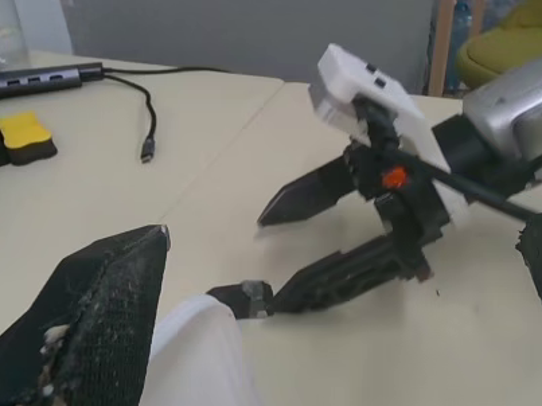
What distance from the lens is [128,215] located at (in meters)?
0.399

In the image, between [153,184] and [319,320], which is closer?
[319,320]

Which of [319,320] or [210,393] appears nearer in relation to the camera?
[210,393]

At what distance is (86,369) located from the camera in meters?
0.067

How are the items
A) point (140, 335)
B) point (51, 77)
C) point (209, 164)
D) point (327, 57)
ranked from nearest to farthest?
point (140, 335) < point (327, 57) < point (209, 164) < point (51, 77)

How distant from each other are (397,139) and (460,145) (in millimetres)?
57

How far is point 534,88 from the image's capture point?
0.840 ft

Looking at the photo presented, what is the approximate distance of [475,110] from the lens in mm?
267

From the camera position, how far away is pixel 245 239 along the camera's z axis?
36.0 centimetres

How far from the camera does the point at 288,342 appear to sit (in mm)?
282

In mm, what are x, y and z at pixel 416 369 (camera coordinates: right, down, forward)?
(72, 83, 263)

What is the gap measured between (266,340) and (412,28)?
2.001 ft

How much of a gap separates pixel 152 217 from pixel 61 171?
0.393ft

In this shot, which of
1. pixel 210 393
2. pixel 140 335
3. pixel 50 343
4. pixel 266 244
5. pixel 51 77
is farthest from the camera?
pixel 51 77

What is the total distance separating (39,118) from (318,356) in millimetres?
426

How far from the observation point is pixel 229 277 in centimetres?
32.8

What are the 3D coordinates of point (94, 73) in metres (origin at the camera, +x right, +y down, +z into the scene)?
(-0.206, -0.153, 0.641)

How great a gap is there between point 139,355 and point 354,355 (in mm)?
204

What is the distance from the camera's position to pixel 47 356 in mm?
62

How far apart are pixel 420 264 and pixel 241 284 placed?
99mm

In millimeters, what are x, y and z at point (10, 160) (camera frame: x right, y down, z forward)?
(-226, -37, 480)

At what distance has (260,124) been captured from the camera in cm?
51.9

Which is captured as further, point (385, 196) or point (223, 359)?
point (385, 196)
